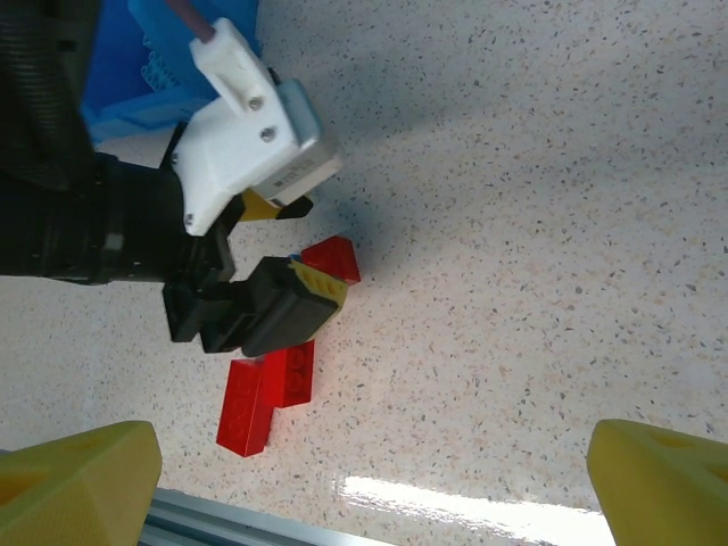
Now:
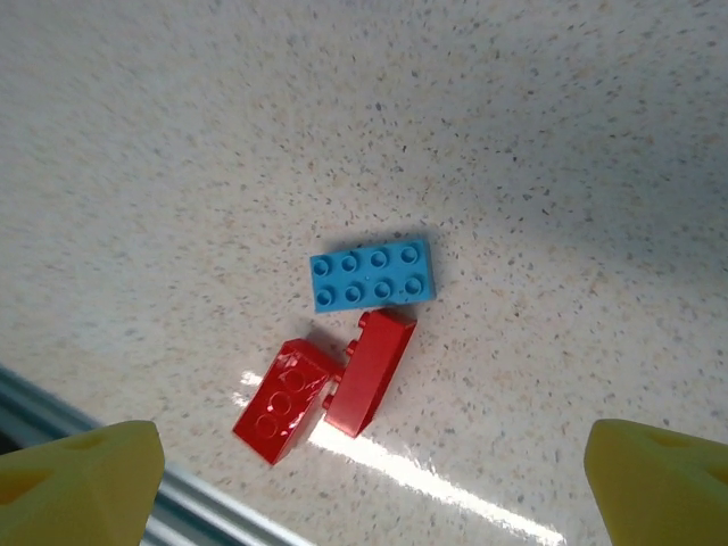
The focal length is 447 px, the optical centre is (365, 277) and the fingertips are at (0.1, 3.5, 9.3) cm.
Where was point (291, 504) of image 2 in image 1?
[279, 494]
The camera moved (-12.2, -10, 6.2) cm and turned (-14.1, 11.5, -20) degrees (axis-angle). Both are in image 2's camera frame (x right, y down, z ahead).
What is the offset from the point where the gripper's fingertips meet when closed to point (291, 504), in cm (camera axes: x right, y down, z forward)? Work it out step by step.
Same point in image 1: (279, 494)
Lens distortion: small
With the camera's turn undone = (279, 494) rotated by (14.1, -11.5, 20) degrees = (141, 326)
Shift in y = 326 - 504 = -178 px
Pixels from centre = 326 - 277 = 49 px
Depth = (focal length * move down - pixels from centre * move ahead) / shift = (447 * (-10) - 49 * 6.2) / (-178) = (-4470 - 303.8) / (-178) = -4773.8 / (-178) = 26.8 cm
Right of the camera = (x - centre x) * depth / focal length = (291 - 365) * 26.8 / 447 = -4.4 cm
Down from the camera = (y - centre y) * depth / focal length = (504 - 277) * 26.8 / 447 = 13.6 cm
Offset = (right, down, depth) - fingertips = (-4.4, 13.6, 26.8) - (0.1, 3.5, 9.3) = (-4.5, 10.1, 17.5) cm
Would closing now pinch that exact spot? no
